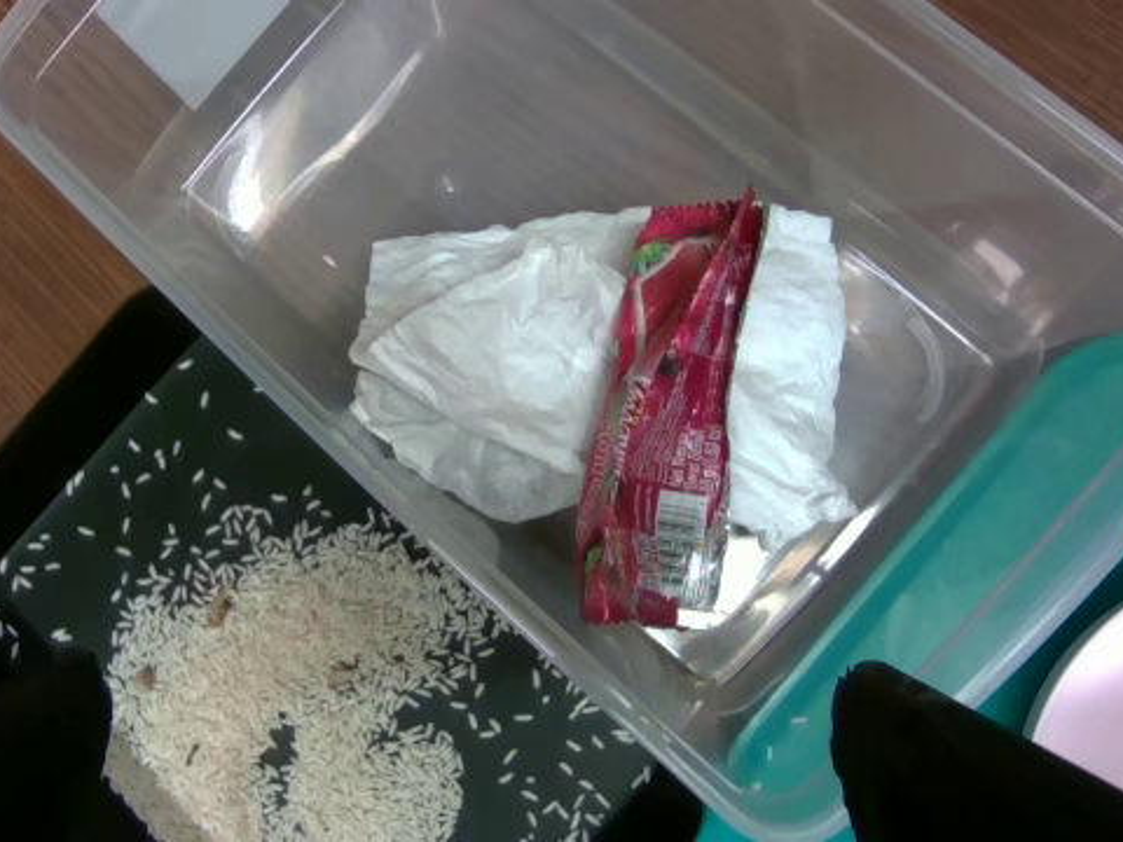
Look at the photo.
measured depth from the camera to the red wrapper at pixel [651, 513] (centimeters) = 23.9
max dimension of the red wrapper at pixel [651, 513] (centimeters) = 12.5
